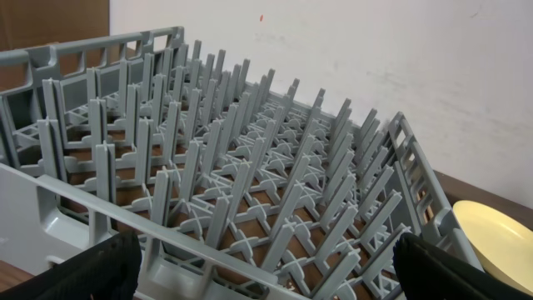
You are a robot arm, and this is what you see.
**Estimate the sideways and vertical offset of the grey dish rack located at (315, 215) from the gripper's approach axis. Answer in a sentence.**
It's 5.9 centimetres to the right and 15.1 centimetres down.

